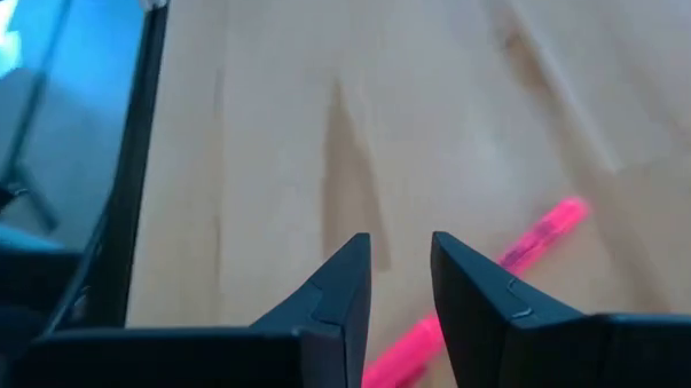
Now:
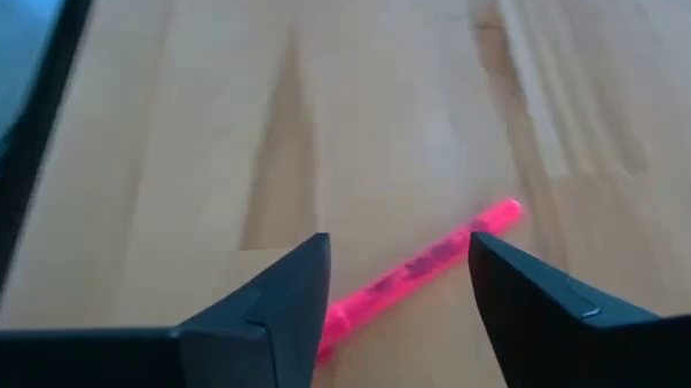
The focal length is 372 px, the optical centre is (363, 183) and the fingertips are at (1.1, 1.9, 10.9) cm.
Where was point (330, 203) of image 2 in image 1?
[397, 217]
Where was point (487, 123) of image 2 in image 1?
[529, 130]
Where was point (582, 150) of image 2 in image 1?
[631, 141]
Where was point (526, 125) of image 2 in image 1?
[566, 127]
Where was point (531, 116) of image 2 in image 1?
[570, 117]
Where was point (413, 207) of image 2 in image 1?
[477, 218]
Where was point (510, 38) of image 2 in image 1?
[535, 46]
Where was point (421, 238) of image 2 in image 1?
[491, 246]
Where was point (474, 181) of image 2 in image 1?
[530, 186]
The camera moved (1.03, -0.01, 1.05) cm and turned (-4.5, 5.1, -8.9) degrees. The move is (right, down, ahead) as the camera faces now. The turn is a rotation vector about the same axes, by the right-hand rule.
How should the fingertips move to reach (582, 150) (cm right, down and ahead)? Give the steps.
In image 1: (631, 141)
Lens distortion: small
With the camera's turn undone = (631, 141) rotated by (4.5, -5.1, 8.9) degrees = (591, 152)
Disparity in x = 591 - 582 = 9 px, too small to triangulate
Depth: about 15.0 cm
Right of the camera = (x - centre x) * depth / focal length = (582 - 363) * 15.0 / 372 = 8.8 cm
Down from the camera = (y - centre y) * depth / focal length = (150 - 183) * 15.0 / 372 = -1.3 cm
From the fingertips = (right, down, depth) - fingertips = (8.8, -1.3, 15.0) - (1.1, 1.9, 10.9) = (7.7, -3.2, 4.1) cm
Between the fingers? no
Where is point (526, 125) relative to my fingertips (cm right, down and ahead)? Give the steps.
In image 1: (566, 127)
Lens distortion: small, but the point shifts too little to triangulate reliably
Depth: about 15.7 cm
Right of the camera = (x - centre x) * depth / focal length = (526 - 363) * 15.7 / 372 = 6.9 cm
Down from the camera = (y - centre y) * depth / focal length = (125 - 183) * 15.7 / 372 = -2.4 cm
From the fingertips = (right, down, depth) - fingertips = (6.9, -2.4, 15.7) - (1.1, 1.9, 10.9) = (5.8, -4.3, 4.8) cm
Between the fingers? no
